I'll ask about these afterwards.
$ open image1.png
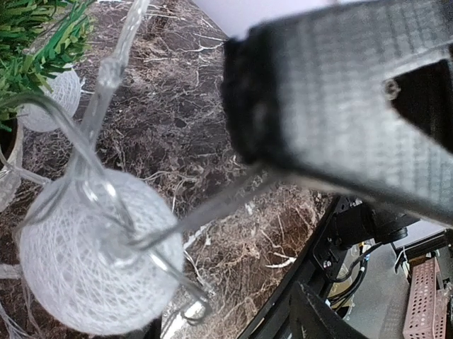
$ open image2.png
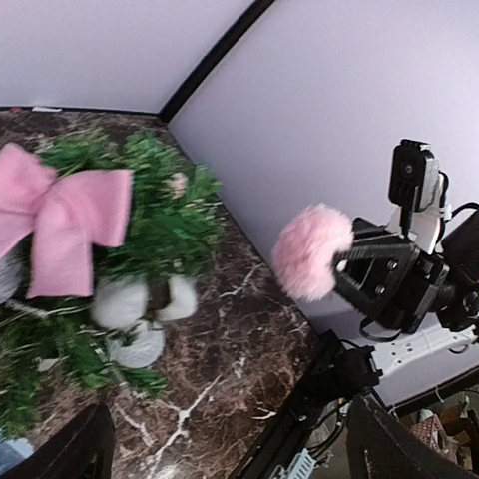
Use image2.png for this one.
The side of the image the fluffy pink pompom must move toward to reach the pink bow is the left.
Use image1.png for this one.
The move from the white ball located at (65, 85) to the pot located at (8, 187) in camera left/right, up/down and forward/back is 0.8 cm to the left, 11.5 cm down and 7.3 cm back.
